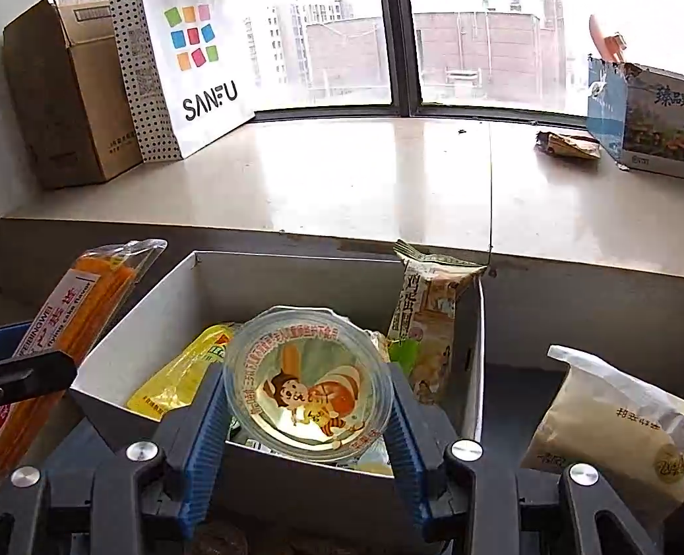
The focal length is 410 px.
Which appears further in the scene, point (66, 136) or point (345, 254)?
point (66, 136)

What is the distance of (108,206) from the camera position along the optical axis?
545 millimetres

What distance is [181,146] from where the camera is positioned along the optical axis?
0.701 metres

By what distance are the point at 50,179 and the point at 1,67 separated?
294 mm

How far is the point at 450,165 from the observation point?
529 mm

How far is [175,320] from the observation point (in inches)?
15.06

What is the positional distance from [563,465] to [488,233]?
8.58 inches

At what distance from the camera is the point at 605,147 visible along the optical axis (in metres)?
0.565

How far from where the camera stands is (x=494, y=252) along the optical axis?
33.7cm

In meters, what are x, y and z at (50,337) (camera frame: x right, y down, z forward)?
(-0.142, 0.031, 0.160)

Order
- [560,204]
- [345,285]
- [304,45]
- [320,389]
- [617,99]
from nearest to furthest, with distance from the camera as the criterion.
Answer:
[320,389], [345,285], [560,204], [617,99], [304,45]

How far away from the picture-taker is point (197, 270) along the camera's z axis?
412 millimetres

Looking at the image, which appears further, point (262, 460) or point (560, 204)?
point (560, 204)

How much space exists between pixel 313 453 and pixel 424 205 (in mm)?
360

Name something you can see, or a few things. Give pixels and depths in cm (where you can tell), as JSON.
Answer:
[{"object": "round clear cup", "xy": [309, 384]}, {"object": "cardboard carton", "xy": [64, 91], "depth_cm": 56.0}, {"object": "yellow packet", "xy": [183, 374], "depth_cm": 33.2}, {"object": "window sill", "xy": [374, 183]}, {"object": "SANFU bag", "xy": [190, 58], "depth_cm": 69.3}, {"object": "upright biscuit packet", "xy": [431, 315], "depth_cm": 30.0}]

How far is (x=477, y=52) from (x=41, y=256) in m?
0.970

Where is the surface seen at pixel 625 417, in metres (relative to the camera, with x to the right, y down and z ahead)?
(0.202, 0.097, 0.221)

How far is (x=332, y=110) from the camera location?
2.872 ft
